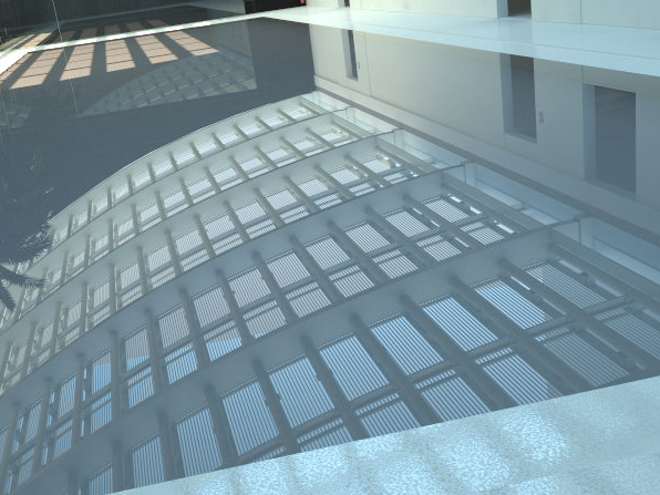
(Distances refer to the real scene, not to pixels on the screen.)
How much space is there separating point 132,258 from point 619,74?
275 inches

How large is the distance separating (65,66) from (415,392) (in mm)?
23033

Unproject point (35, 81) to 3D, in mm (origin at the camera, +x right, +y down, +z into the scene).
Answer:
(-6502, -3632, 21860)

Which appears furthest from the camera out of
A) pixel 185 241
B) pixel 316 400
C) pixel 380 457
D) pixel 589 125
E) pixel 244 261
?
pixel 589 125

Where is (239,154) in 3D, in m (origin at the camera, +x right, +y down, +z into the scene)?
(-0.87, -0.89, 9.50)

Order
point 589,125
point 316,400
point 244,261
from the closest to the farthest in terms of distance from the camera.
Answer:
point 316,400 < point 244,261 < point 589,125

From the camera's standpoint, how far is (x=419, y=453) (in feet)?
10.7

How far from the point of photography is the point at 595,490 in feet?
9.34

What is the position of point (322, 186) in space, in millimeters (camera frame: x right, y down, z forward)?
(-57, -464, 7631)

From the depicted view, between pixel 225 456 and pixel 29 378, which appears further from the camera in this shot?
pixel 29 378

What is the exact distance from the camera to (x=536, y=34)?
1639 cm

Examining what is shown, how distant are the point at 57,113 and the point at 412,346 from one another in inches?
474

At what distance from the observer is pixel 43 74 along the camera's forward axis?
926 inches

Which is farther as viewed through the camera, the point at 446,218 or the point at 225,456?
the point at 446,218

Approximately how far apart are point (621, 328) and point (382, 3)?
2621 cm

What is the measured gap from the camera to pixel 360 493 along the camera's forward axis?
304cm

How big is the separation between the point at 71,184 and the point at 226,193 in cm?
206

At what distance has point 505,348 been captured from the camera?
409 centimetres

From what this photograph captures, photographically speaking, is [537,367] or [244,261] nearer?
[537,367]

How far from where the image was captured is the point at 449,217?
626 centimetres

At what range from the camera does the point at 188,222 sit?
7069 millimetres

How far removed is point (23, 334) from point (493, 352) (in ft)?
8.28

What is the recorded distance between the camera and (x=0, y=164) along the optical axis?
1091cm
